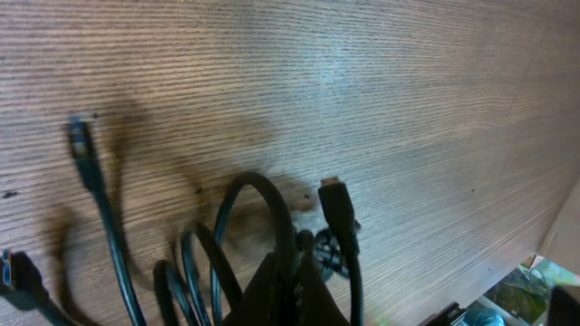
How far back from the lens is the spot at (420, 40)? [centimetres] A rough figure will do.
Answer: 20cm.
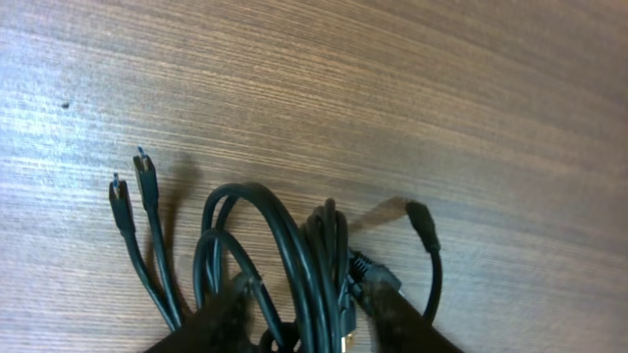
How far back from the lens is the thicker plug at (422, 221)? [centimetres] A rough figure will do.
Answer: 23cm.
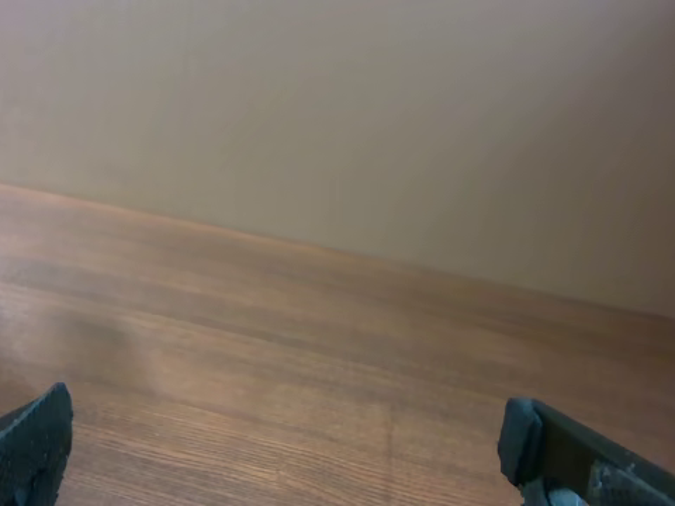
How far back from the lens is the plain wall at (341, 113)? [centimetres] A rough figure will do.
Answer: 57cm.
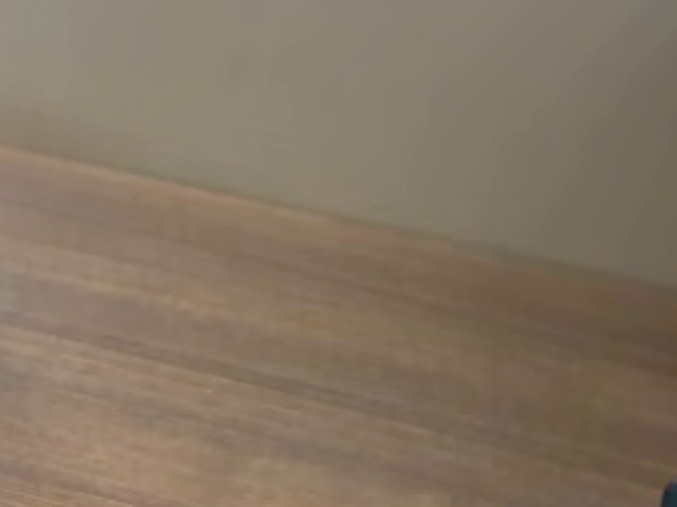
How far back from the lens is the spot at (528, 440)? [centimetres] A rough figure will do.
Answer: 43cm.
